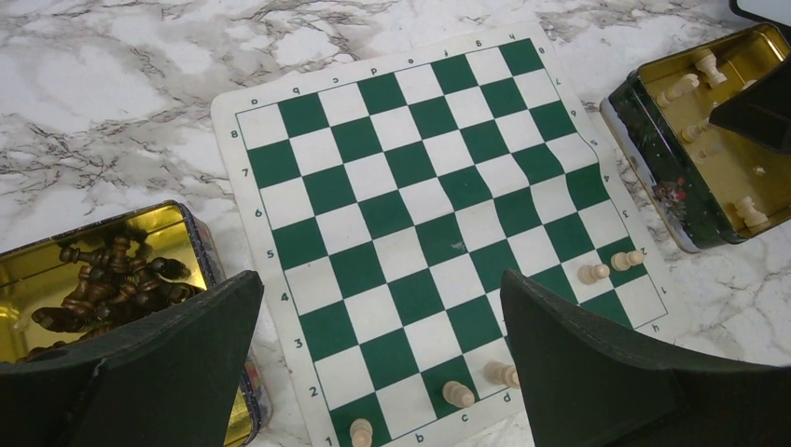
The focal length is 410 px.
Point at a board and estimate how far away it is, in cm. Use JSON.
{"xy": [419, 160], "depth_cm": 35.8}
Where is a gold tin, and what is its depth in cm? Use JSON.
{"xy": [36, 278], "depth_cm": 29.3}
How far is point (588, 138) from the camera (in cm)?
38.2
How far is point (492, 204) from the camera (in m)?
0.354
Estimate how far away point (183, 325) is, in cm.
9.4
